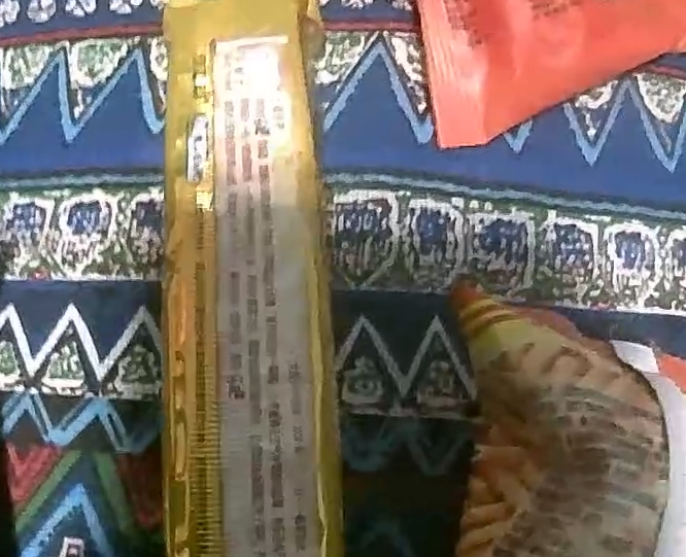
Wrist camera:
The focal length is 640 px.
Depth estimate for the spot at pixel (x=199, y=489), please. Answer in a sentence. The photo places the spot at pixel (x=199, y=489) at a depth of 10.6 cm.
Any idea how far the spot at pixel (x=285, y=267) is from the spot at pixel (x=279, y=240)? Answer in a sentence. Measured in 3D, the distance from the spot at pixel (x=285, y=267) to the spot at pixel (x=279, y=240) is 0.6 cm.
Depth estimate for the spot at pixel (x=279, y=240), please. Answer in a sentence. The scene depth at the spot at pixel (x=279, y=240) is 12.2 cm.
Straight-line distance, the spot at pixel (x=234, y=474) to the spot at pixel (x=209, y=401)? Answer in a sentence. The Euclidean distance from the spot at pixel (x=234, y=474) to the spot at pixel (x=209, y=401) measures 1.4 cm.
